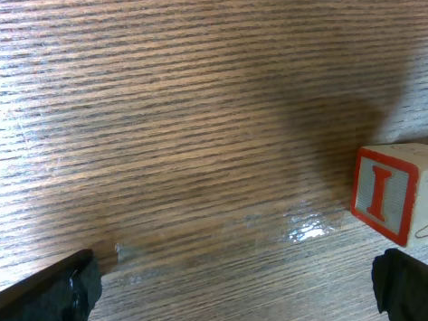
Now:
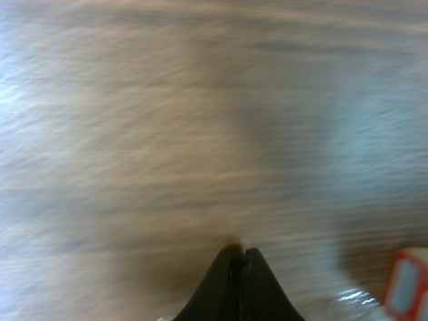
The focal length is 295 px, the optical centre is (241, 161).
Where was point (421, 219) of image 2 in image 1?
[375, 117]
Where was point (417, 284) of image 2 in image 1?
[373, 179]
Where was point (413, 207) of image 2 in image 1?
[363, 105]
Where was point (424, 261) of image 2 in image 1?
[379, 152]
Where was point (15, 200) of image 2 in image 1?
out of view
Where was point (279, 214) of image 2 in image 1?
[219, 126]
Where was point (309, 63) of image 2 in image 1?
out of view
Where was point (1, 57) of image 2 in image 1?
out of view
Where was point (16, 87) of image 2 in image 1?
out of view
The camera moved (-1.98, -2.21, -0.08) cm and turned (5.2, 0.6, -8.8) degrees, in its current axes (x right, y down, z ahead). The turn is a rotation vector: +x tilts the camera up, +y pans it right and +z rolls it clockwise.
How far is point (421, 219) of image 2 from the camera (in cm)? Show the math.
Match in image 1: (375, 117)
Lens distortion: small
Corrected for the turn = (375, 117) rotated by (-5.2, -0.6, 8.8) degrees = (374, 165)
Disparity in y = 165 - 219 = -54 px
Pixels from centre = 165 - 161 = 4 px
Depth = (focal length × move down - pixels from centre × move ahead) / disparity = (295 × (-2.21) - 4 × (-0.08)) / (-54) = (-651.95 - (-0.32)) / (-54) = -651.63 / (-54) = 12.1 cm
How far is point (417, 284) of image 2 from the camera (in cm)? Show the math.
Match in image 1: (373, 179)
Lens distortion: small
Corrected for the turn = (373, 179) rotated by (-5.2, -0.6, 8.8) degrees = (365, 226)
Disparity in y = 226 - 284 = -58 px
Pixels from centre = 226 - 161 = 65 px
Depth = (focal length × move down - pixels from centre × move ahead) / disparity = (295 × (-2.21) - 65 × (-0.08)) / (-58) = (-651.95 - (-5.2)) / (-58) = -646.75 / (-58) = 11.2 cm
